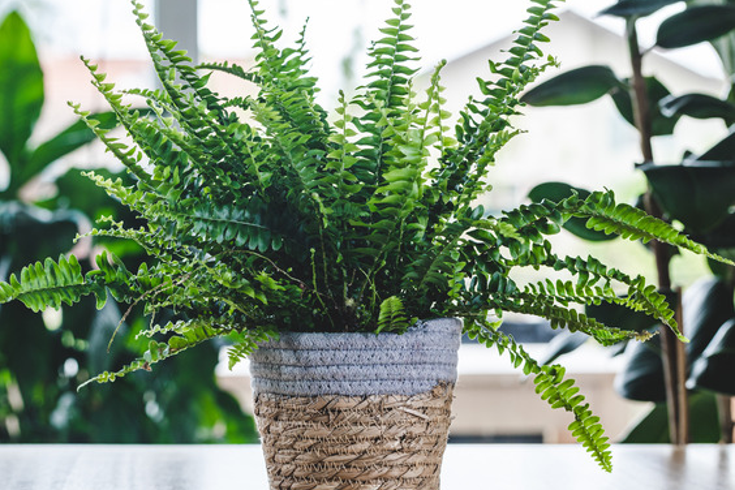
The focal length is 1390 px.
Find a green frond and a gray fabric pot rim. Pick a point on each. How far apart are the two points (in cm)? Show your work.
Green frond: pixel (43, 287), depth ≈ 101.4 cm
Gray fabric pot rim: pixel (360, 362), depth ≈ 102.3 cm
Gap across the image ≈ 23.9 cm
Depth gap = 102.3 − 101.4 = 0.9 cm
Straight-line distance = √(gap across the image² + depth gap²) = √(23.9² + 0.9²) = 23.9 cm
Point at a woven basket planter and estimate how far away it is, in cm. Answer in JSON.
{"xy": [355, 426], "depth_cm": 102.2}
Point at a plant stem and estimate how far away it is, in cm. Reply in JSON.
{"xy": [661, 254], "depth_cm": 155.4}
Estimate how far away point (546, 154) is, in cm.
249.5
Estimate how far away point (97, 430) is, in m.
1.871
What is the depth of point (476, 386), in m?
2.499
